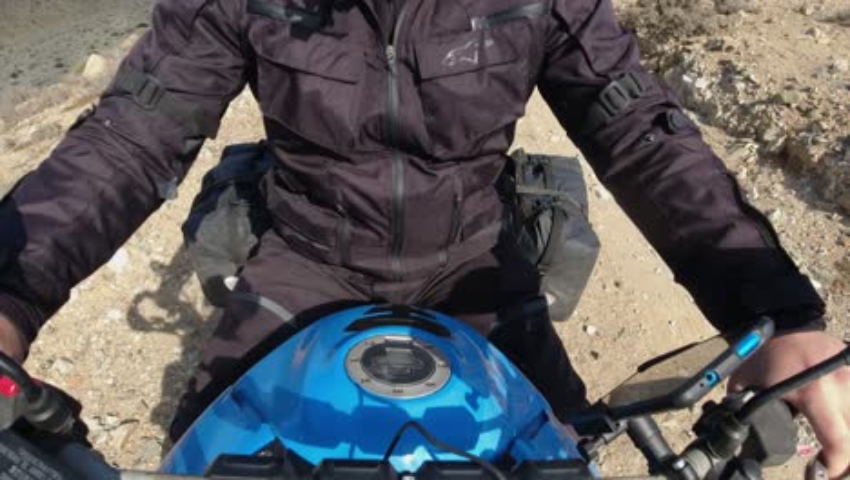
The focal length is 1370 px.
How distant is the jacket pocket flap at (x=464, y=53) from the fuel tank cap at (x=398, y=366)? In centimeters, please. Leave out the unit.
59.6
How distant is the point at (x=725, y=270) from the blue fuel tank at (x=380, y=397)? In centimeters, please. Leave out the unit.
52.5
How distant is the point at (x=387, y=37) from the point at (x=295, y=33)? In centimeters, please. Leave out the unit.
13.9
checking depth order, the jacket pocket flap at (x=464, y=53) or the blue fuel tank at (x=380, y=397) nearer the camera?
blue fuel tank
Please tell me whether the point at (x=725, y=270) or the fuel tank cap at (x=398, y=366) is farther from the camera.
point at (x=725, y=270)
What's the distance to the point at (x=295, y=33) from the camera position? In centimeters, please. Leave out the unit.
193.4
